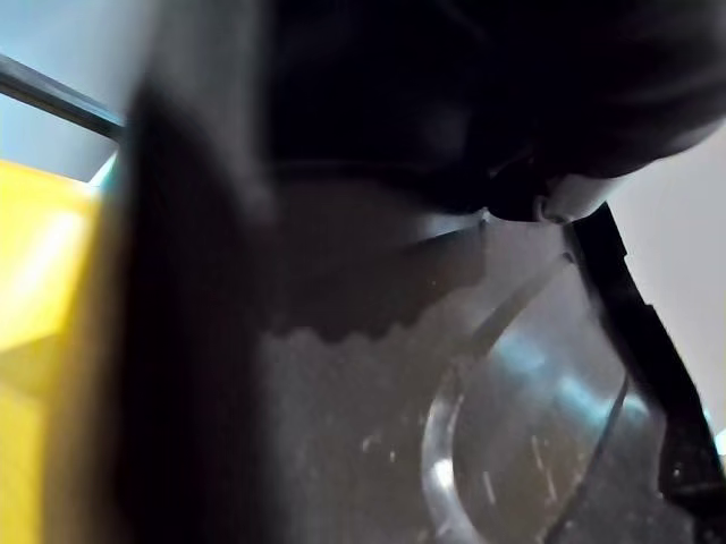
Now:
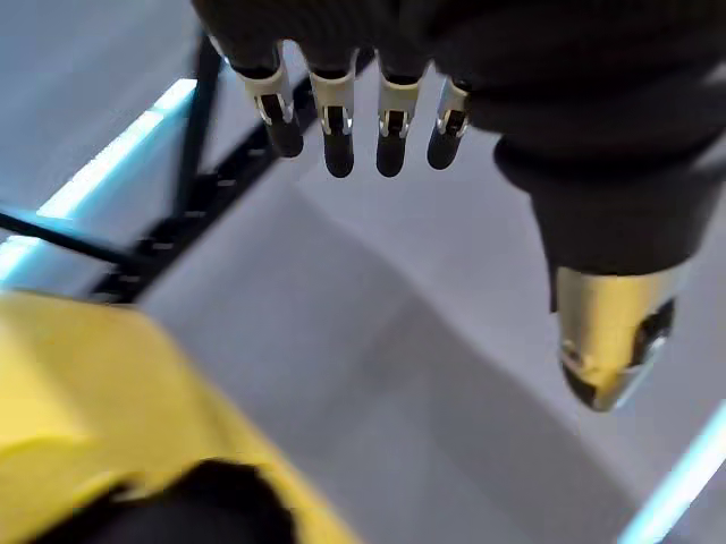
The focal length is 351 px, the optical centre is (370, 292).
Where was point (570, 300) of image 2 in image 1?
moved
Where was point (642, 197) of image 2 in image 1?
on the gripper
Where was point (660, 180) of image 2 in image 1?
on the gripper
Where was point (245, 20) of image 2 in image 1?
moved
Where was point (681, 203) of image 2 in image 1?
on the gripper
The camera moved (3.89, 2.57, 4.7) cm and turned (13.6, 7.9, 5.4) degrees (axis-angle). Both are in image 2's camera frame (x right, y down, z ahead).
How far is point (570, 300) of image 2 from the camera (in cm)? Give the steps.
Same point in image 1: it moved, so can't triangulate
Estimated depth ~ 8.0 cm
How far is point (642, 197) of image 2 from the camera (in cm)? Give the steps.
Same point in image 1: it moves with the camera, so can't triangulate
Estimated depth ~ 5.1 cm
